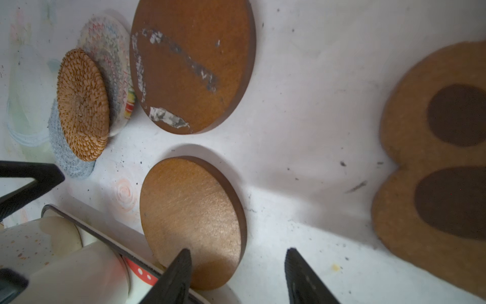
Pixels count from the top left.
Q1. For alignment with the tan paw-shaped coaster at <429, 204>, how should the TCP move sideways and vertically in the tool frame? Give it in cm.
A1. 9.0 cm to the right / 3.6 cm up

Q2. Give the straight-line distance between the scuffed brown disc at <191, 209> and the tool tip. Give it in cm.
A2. 5.8 cm

